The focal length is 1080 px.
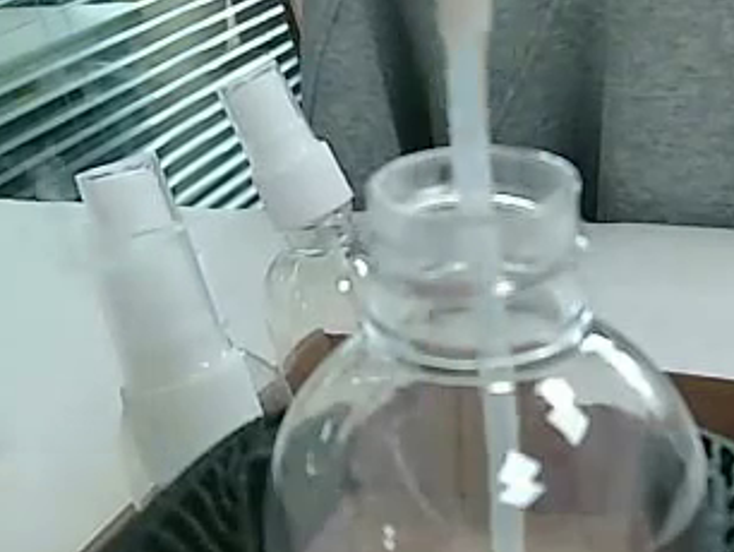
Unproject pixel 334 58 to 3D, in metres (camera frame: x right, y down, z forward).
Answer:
(-0.017, -0.116, 0.584)

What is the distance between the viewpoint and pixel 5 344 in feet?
1.628

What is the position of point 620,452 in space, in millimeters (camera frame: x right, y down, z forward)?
(24, 17, 101)

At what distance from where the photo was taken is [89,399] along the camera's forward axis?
0.444 metres

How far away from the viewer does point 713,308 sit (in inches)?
15.75

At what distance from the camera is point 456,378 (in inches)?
3.95

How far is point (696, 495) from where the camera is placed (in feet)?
0.344

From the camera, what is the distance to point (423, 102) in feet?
1.977

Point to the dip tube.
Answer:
[471,94]

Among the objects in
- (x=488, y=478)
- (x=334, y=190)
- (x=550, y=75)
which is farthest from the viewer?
(x=550, y=75)

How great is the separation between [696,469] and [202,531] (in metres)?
0.049

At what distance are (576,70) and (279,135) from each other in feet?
0.841

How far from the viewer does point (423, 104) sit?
604mm

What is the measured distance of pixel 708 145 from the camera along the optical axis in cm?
46.4

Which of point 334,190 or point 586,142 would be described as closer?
point 334,190

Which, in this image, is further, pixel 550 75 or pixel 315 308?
pixel 550 75

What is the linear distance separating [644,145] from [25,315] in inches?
11.61

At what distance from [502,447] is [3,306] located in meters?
0.470
